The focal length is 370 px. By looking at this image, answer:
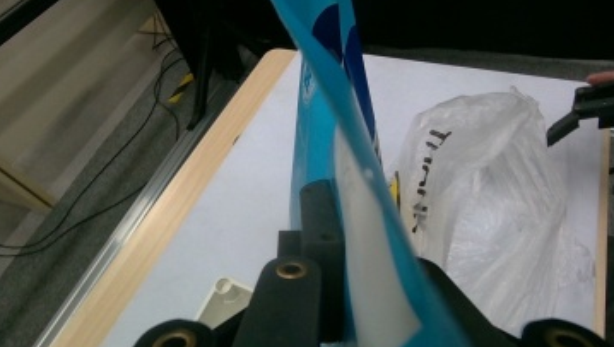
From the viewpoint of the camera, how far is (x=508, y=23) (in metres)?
1.378

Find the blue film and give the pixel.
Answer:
(344, 110)

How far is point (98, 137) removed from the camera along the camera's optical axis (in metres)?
1.689

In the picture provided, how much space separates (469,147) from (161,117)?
61.75 inches

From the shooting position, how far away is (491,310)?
401mm

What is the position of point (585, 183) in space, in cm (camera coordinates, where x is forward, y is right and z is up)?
(47.6, 35.3, -1.3)

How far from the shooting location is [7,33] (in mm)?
876

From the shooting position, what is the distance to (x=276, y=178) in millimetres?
553

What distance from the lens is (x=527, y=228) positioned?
0.449 metres

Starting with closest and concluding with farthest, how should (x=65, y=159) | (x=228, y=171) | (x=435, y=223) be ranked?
(x=435, y=223)
(x=228, y=171)
(x=65, y=159)

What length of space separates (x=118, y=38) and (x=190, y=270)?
1559 millimetres

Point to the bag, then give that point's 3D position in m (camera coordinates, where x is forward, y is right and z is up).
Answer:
(488, 204), at (0.475, 0.230, -0.039)

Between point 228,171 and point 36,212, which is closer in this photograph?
point 228,171

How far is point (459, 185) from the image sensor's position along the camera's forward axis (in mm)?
494

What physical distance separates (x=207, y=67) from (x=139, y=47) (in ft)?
2.446

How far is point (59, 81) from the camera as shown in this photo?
143.4 cm

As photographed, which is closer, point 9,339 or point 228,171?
point 228,171

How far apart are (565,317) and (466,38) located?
1.331m

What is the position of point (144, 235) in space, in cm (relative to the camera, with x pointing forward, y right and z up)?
(54.3, -24.3, -9.2)
